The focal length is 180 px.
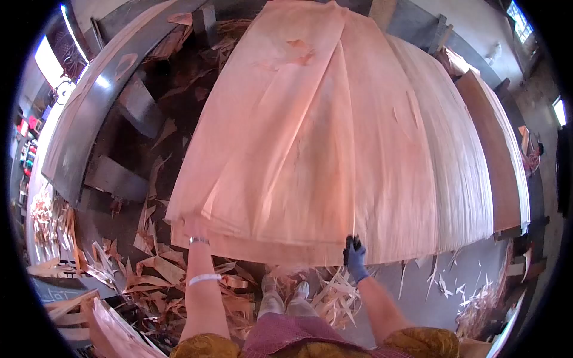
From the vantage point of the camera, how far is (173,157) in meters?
1.243

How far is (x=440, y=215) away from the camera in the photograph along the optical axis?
0.886 metres

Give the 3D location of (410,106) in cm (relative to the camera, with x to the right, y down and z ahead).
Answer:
(77.4, -42.0, 94.7)

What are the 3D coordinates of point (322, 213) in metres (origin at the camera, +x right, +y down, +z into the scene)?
(0.117, 0.151, 0.646)

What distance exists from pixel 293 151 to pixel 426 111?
4.055 ft

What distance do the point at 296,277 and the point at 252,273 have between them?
0.932 ft

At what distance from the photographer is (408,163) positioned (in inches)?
31.91

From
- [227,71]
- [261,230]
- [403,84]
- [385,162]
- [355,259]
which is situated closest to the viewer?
[355,259]

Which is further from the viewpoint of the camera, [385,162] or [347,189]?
[385,162]

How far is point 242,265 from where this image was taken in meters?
1.031

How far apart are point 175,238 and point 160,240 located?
2.451ft

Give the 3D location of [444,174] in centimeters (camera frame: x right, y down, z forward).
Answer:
(113.5, 2.1, 99.6)

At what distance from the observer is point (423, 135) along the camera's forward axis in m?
0.914

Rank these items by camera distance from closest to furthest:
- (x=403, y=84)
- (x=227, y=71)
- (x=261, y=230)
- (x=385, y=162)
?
(x=261, y=230) → (x=385, y=162) → (x=227, y=71) → (x=403, y=84)

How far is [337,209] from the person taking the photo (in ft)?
2.126

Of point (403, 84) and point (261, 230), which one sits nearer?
point (261, 230)

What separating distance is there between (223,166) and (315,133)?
39.5 cm

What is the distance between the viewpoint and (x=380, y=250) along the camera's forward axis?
0.662 meters

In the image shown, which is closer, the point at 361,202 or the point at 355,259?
the point at 355,259

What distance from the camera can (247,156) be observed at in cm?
69.9

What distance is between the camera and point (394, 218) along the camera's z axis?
71.4 cm

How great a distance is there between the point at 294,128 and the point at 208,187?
1.367 ft

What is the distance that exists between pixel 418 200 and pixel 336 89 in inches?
28.10
